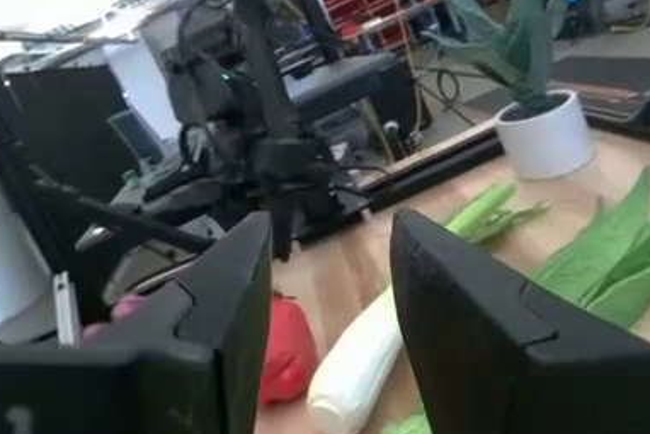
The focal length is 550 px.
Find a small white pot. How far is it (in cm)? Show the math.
Location: (548, 143)
Edges: (506, 151), (585, 122)
Size in the image = sqrt((585 - 506)^2 + (151 - 122)^2) = 84 px
Physical size: about 9.3 cm
Distance = focal length * physical size / size in the image = 550 * 9.3 / 84 = 60.9 cm
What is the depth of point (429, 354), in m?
0.09
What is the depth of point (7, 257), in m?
4.73
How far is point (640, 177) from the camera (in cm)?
46.0
